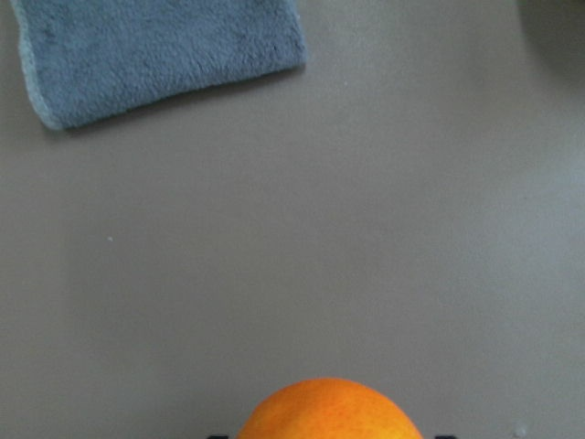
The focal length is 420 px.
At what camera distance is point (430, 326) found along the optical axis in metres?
0.188

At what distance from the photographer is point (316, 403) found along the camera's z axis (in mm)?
139

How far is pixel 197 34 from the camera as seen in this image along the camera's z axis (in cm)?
18.8

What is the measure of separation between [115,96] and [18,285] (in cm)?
9.6

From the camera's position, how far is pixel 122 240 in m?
0.193

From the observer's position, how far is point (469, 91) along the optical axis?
0.649 ft

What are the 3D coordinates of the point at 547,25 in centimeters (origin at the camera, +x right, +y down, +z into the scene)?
(12.1, -9.2, 20.0)

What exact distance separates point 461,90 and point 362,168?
6.0cm

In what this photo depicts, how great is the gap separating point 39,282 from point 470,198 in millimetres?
200

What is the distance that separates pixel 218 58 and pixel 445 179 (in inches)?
4.56

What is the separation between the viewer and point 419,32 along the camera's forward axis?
200 mm

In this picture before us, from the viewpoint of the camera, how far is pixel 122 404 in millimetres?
186

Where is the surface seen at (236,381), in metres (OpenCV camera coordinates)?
(-0.025, 0.072, 0.187)

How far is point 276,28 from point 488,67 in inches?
3.97

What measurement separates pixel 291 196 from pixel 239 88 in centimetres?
5.7

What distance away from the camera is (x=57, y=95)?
0.184 m

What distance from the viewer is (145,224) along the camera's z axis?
0.634ft

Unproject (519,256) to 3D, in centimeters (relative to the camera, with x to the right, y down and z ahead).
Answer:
(10.2, 1.7, 19.1)
